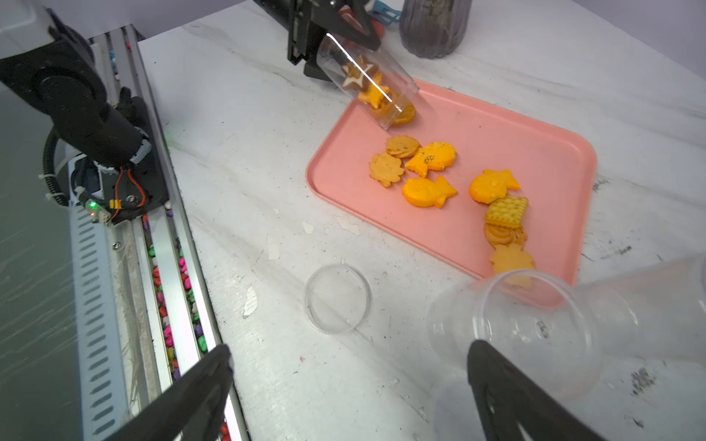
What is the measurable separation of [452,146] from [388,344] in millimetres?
224

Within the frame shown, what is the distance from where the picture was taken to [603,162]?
1.009 ft

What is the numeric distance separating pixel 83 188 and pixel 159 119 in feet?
0.432

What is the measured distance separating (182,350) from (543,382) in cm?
30.1

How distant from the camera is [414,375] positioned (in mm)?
231

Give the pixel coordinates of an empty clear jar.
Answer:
(515, 324)

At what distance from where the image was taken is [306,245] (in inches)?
11.26

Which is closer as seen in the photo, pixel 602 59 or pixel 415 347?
pixel 415 347

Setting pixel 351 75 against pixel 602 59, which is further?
pixel 602 59

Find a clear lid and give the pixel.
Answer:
(337,297)

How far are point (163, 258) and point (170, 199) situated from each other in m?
0.075

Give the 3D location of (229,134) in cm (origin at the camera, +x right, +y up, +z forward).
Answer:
(-17.3, 10.9, 35.9)

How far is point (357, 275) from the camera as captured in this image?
0.863ft

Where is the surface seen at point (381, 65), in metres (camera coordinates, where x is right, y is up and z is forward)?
(0.039, 0.164, 0.291)

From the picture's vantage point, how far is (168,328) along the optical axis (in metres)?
0.265

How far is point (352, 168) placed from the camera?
0.320 meters

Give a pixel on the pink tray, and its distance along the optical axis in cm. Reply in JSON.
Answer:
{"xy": [515, 126], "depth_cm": 33.2}

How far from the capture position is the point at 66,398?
0.239 m

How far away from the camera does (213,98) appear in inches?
15.38

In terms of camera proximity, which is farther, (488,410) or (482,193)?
(482,193)
